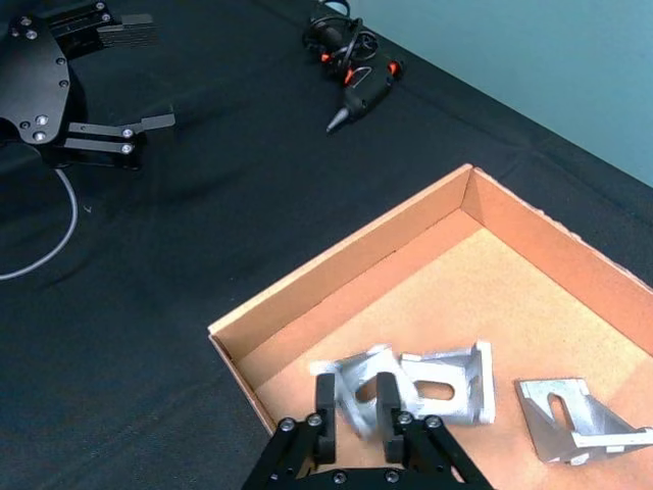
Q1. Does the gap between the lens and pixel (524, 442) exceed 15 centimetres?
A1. Yes

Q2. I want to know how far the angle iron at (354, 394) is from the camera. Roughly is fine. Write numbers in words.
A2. Twenty-one centimetres

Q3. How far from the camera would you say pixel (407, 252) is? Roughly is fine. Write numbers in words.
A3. Twenty-eight centimetres

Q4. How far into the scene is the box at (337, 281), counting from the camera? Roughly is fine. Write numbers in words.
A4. Twenty-six centimetres

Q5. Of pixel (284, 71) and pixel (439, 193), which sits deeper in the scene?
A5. Pixel (284, 71)

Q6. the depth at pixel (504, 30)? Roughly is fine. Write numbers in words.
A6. Sixty-three centimetres

